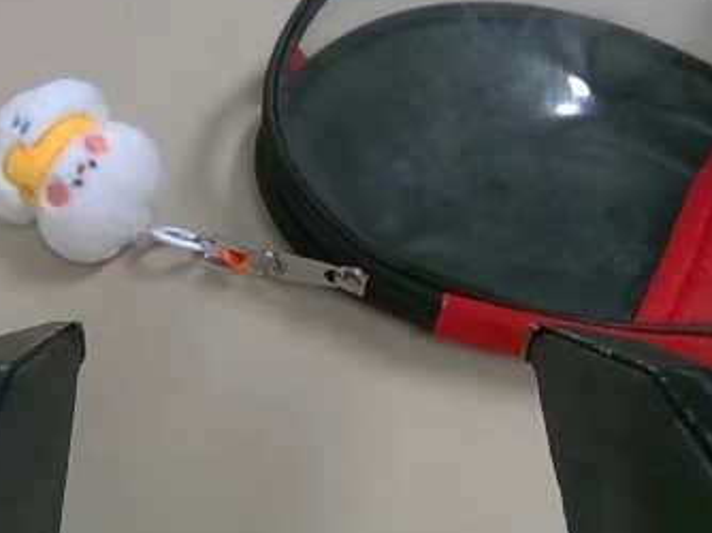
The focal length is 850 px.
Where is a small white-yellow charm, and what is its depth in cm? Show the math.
Pixel: (69, 169)
Edges: (37, 226), (109, 113)
Size in pixels = sqrt((109 - 37)^2 + (226 - 113)^2) = 134 px
Actual size ≈ 4.1 cm
Depth = focal length * actual size / size in pixels = 850 * 4.1 / 134 = 26.0 cm
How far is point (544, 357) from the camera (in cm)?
10.4
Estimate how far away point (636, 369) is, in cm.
7.9
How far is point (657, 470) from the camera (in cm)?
7.4
